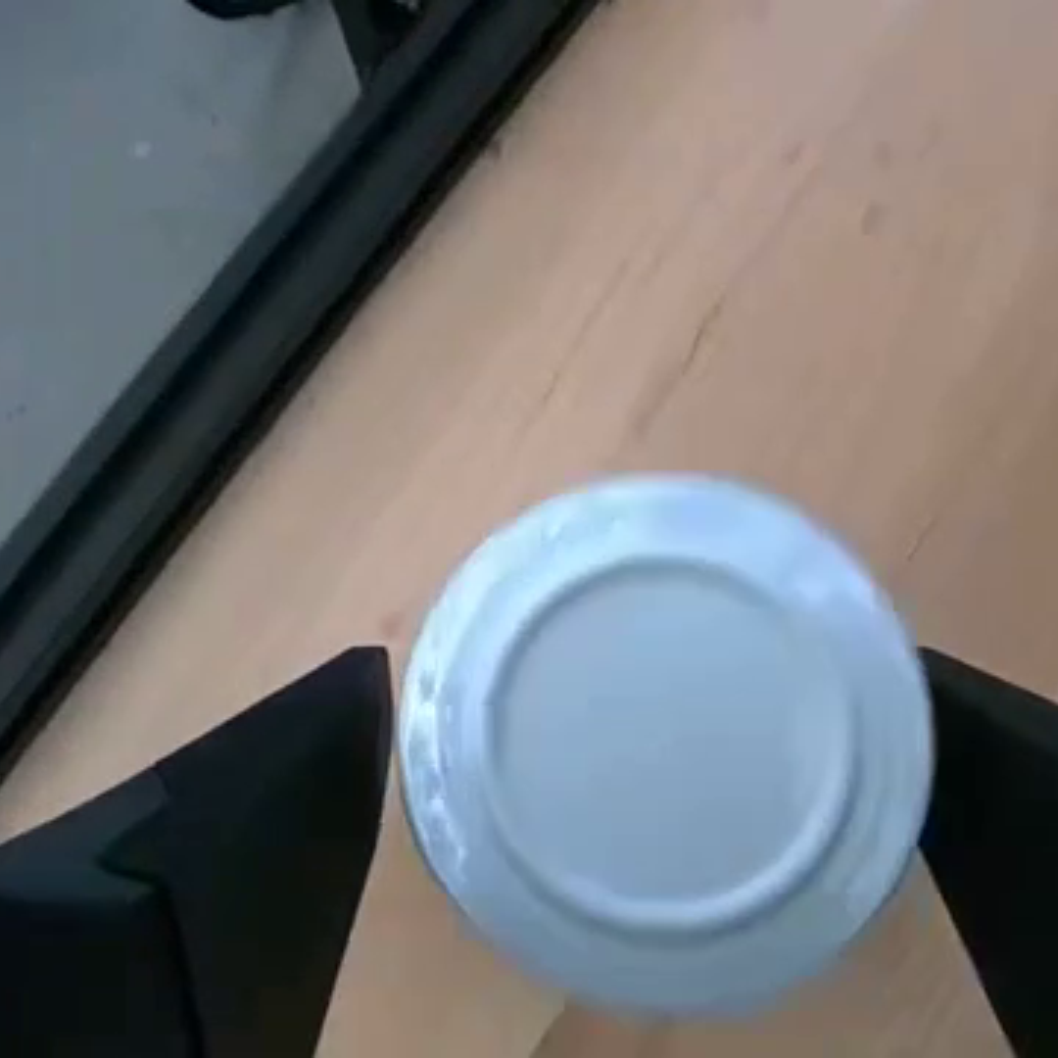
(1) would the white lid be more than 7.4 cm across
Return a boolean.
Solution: False
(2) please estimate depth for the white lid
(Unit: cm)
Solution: 7.6
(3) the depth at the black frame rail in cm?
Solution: 17.6
